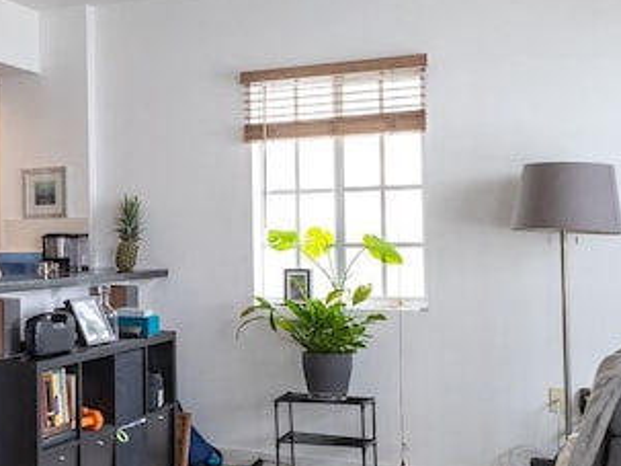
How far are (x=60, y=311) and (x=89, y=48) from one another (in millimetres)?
2022

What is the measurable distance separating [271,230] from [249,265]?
0.24 metres

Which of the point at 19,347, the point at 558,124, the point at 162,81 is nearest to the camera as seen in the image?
the point at 19,347

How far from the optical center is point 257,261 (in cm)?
461

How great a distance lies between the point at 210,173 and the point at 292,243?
73 cm

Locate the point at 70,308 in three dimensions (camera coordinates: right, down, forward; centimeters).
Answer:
(-111, 35, 360)

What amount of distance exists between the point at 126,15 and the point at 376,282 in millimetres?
2226

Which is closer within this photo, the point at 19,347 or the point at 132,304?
the point at 19,347

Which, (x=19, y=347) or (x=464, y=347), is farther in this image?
(x=464, y=347)

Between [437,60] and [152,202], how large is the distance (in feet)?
5.97

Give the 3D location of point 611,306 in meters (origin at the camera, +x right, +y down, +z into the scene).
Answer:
(1.44, 0.36, 3.94)

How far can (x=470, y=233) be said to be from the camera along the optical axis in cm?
416

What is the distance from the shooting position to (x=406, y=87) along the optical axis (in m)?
4.31

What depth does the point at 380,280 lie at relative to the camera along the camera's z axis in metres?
4.43

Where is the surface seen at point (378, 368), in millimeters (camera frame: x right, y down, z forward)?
(359, 734, 4305)

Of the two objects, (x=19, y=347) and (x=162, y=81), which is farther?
(x=162, y=81)

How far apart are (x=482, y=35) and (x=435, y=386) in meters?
1.81

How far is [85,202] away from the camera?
15.8 ft

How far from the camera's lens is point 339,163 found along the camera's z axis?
4.51m

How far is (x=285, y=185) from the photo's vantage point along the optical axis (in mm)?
4615

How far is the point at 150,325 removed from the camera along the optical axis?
13.7ft

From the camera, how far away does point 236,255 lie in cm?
458

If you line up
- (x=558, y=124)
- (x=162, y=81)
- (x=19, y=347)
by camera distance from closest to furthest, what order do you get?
(x=19, y=347) < (x=558, y=124) < (x=162, y=81)
